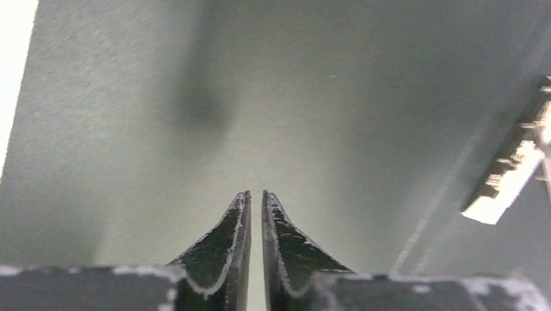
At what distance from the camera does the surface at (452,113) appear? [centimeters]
22.0
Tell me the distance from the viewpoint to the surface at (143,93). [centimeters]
16.9
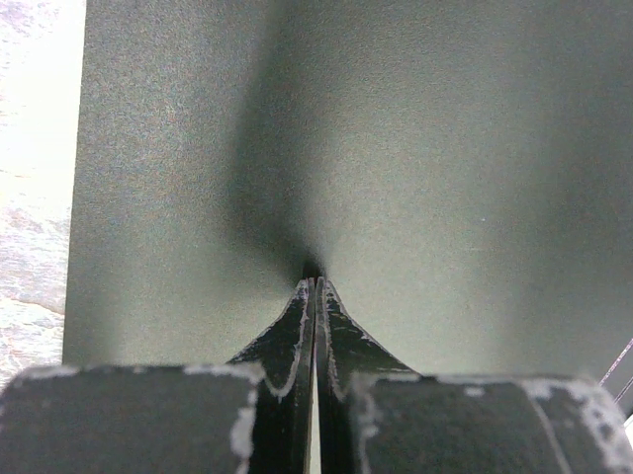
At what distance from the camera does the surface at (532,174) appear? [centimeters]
14.6
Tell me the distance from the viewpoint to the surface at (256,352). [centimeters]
8.7
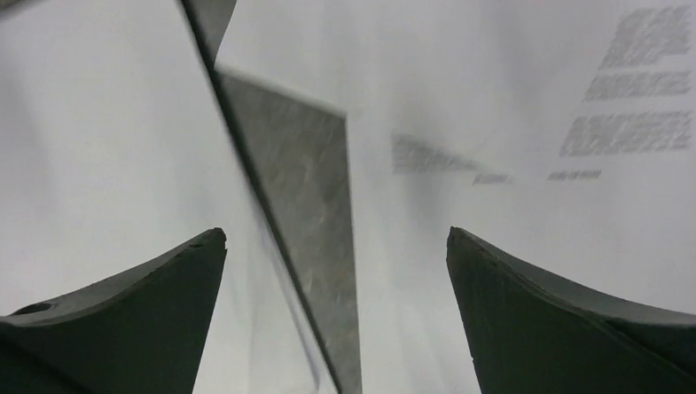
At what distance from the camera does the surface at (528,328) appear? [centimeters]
8.7
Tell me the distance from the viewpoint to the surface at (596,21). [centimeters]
21.1
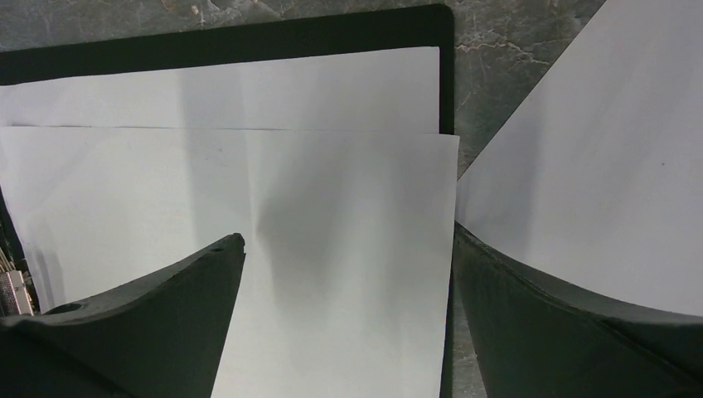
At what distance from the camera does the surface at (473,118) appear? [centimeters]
14.1
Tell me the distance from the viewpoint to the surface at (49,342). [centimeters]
5.4
